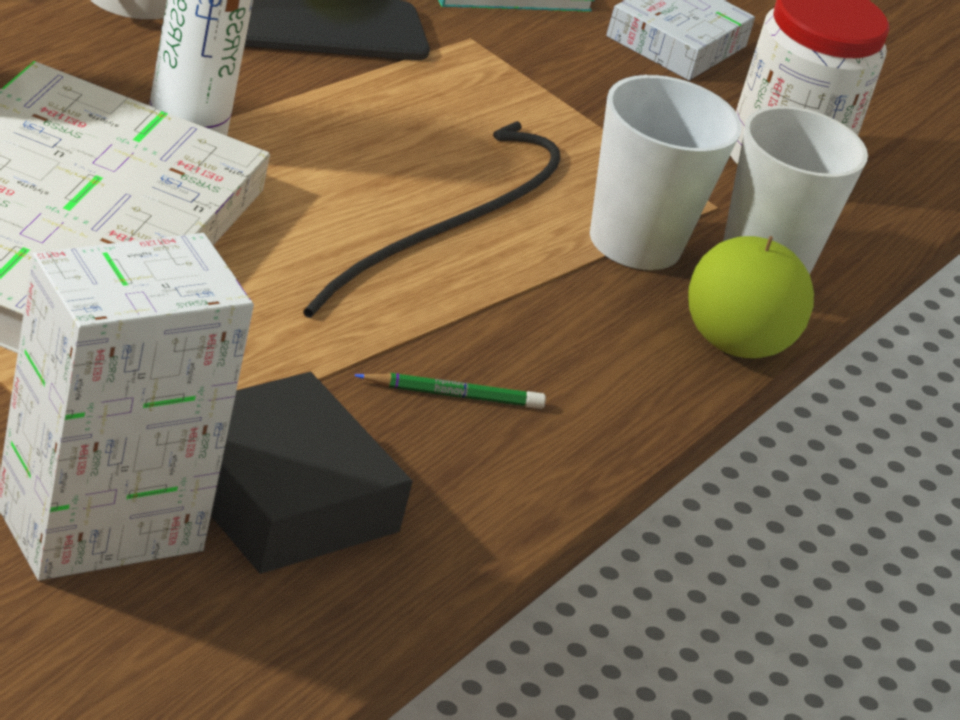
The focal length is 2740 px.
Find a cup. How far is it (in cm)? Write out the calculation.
Pixel: (793, 178)
Endpoints: (738, 164), (843, 205)
Size in the image = √((843 - 738)² + (205 - 164)²) = 113 px
Actual size ≈ 7.2 cm
Depth = focal length · actual size / size in the image = 2740 · 7.2 / 113 = 174.6 cm
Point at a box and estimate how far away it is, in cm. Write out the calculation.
Pixel: (121, 402)
Endpoints: (100, 568), (148, 239)
Size in the image = √((148 - 100)² + (568 - 239)²) = 332 px
Actual size ≈ 17.9 cm
Depth = focal length · actual size / size in the image = 2740 · 17.9 / 332 = 147.7 cm
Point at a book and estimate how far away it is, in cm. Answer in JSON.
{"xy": [105, 176], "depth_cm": 168.4}
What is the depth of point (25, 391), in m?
1.404
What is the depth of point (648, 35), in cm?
200.8
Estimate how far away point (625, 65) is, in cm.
200.1
